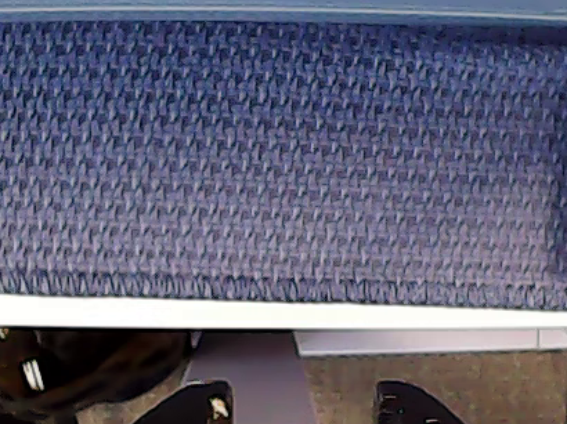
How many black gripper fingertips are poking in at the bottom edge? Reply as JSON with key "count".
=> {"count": 2}
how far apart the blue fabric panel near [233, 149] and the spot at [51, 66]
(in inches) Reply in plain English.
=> It's about 2.6 inches.
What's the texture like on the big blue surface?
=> coarse woven, basket-like pattern
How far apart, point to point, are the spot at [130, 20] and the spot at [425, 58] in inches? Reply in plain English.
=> 3.9 inches
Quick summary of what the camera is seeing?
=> A blue-purple woven surface with a white strip along its lower edge, a dark bundle at bottom left on a brownish floor, and two black gripper fingers at the bottom.
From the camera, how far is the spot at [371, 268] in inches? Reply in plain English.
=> It's 12.1 inches away.
